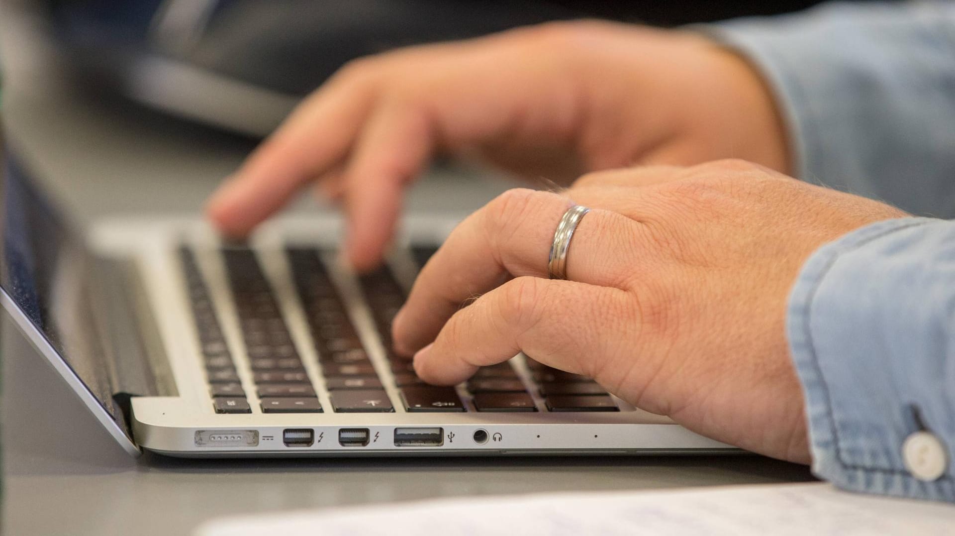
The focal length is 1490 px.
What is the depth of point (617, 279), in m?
0.39
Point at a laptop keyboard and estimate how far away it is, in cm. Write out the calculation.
Location: (349, 351)
Edge pixels: (193, 312), (617, 408)
Size in the image = sqrt((617 - 193)**2 + (408 - 312)**2) = 435 px
True size ~ 12.4 cm
Distance from the camera = focal length * true size / size in the image = 1490 * 12.4 / 435 = 42.5 cm
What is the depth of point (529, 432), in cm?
37.5
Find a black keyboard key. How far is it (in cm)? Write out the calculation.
Location: (581, 403)
Edge pixels: (547, 402), (616, 404)
Size in the image = sqrt((616 - 547)**2 + (404 - 402)**2) = 69 px
True size ~ 1.8 cm
Distance from the camera = focal length * true size / size in the image = 1490 * 1.8 / 69 = 38.9 cm
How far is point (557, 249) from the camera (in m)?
0.40
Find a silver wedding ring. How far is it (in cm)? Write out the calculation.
Location: (563, 241)
Edge pixels: (551, 278), (576, 204)
Size in the image = sqrt((576 - 551)**2 + (278 - 204)**2) = 78 px
True size ~ 2.1 cm
Distance from the camera = focal length * true size / size in the image = 1490 * 2.1 / 78 = 40.1 cm
